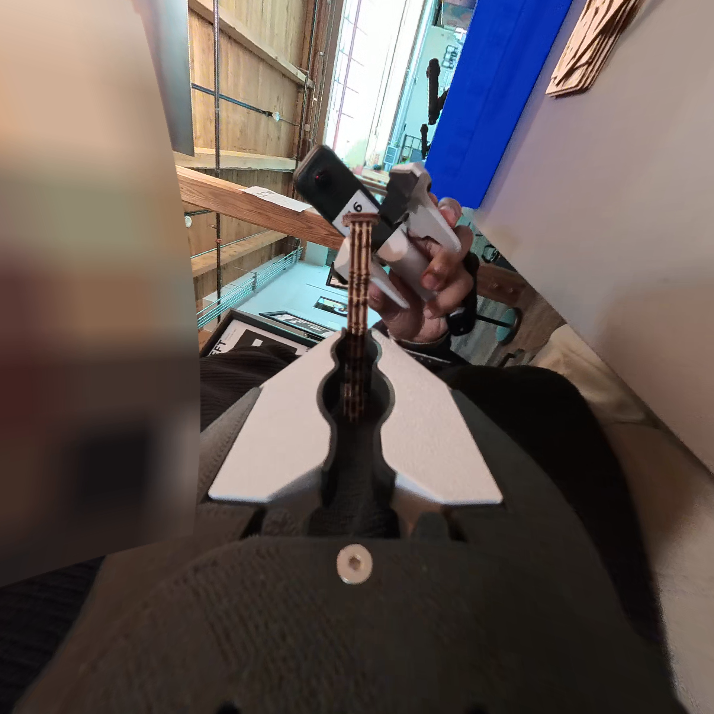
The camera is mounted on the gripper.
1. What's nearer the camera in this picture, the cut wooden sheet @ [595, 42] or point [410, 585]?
Point [410, 585].
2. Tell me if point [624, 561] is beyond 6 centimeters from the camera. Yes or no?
Yes.
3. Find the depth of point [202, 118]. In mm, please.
3361 millimeters.
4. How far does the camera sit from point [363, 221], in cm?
12 centimeters.
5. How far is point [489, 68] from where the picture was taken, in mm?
377 millimeters.
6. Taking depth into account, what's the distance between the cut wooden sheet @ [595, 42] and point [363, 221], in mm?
259 millimeters.
